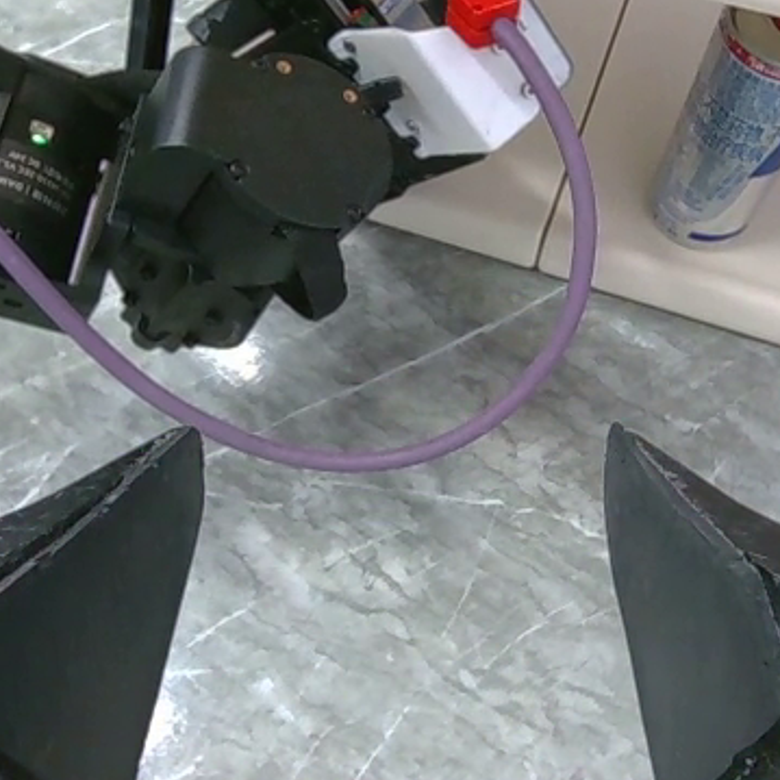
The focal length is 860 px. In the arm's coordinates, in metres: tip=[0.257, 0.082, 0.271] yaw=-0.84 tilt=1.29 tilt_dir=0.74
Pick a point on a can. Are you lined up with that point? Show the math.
Can: at (768, 74)
Spot straight below the gripper: (436, 615)
Gap right in the image ≈ 0.128 m
Gap up in the image ≈ 0.178 m
Image right, in the arm's axes = (cos(yaw), sin(yaw)) = (cos(-0.84), sin(-0.84)) = (0.667, -0.745)
Image up, in the arm's axes = (-sin(yaw), cos(yaw)) = (0.745, 0.667)
Move = gap right * image right + gap up * image up = 0.128 * (0.667, -0.745) + 0.178 * (0.745, 0.667) = (0.218, 0.023) m
Goal = tip + move = (0.257, 0.082) + (0.218, 0.023) = (0.475, 0.105) m
Distance to move = sqrt(0.218^2 + 0.023^2) = 0.219 m
Lined up (within 0.02 m)? 0.219 >= 0.02, so no
